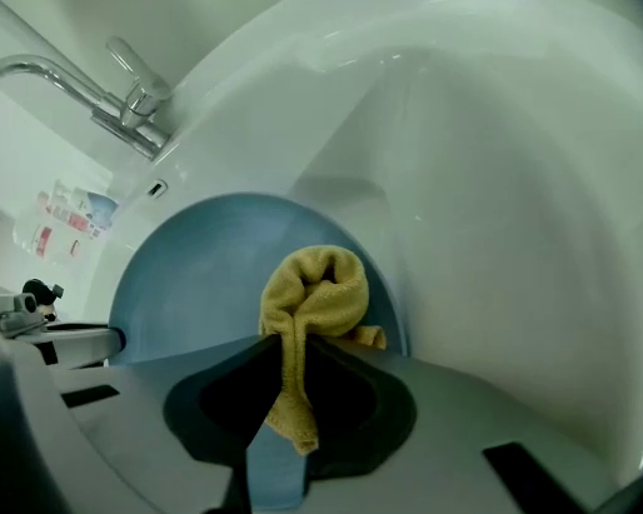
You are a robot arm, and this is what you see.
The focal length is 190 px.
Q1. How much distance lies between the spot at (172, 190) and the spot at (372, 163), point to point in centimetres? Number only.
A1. 22.9

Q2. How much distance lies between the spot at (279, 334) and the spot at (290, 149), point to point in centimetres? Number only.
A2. 13.4

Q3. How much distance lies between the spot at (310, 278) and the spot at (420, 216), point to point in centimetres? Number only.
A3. 8.4

